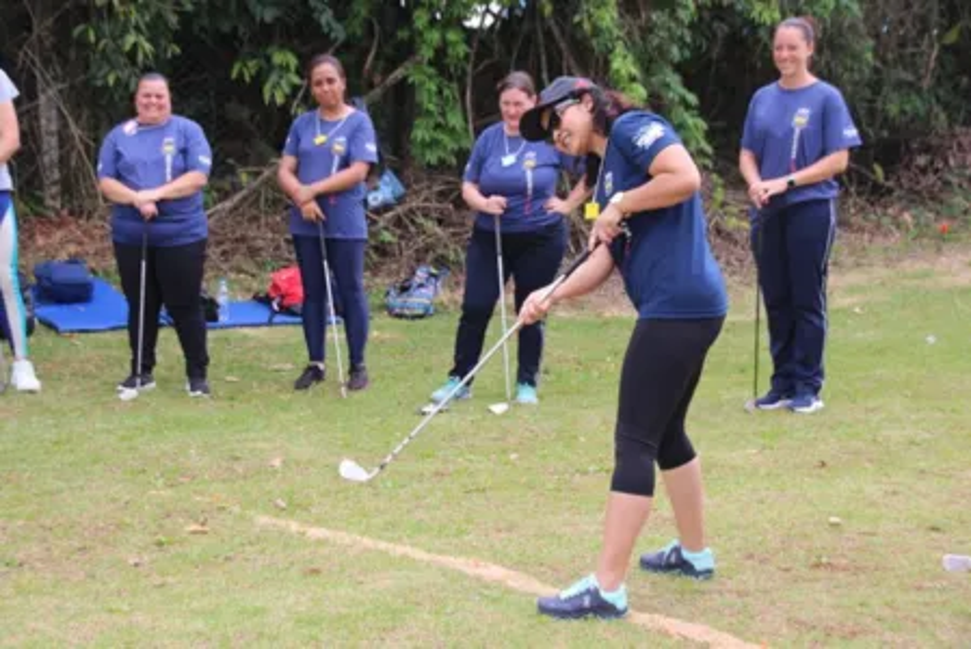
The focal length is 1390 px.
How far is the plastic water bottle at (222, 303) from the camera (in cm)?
1012.1
